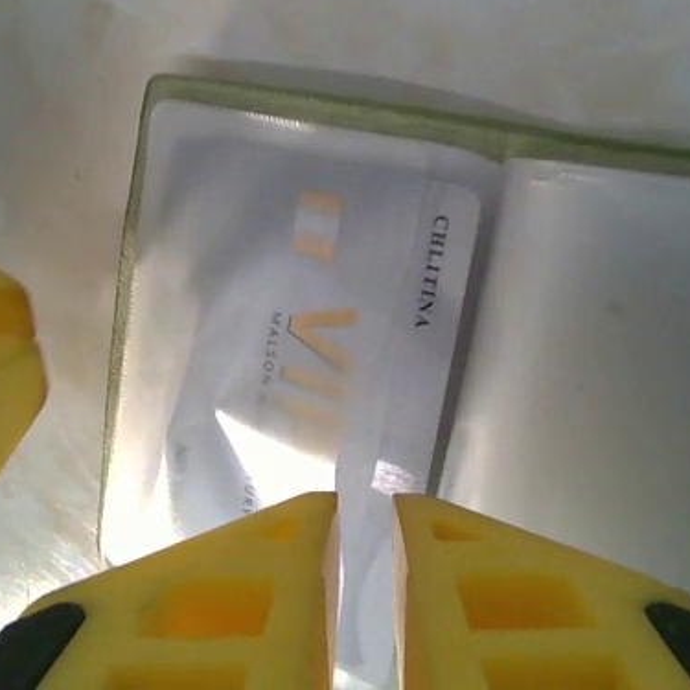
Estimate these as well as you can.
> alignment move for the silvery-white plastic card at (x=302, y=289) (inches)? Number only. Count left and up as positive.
0.4, 0.5
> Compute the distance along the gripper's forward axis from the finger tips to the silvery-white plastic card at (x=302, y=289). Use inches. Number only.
1.7
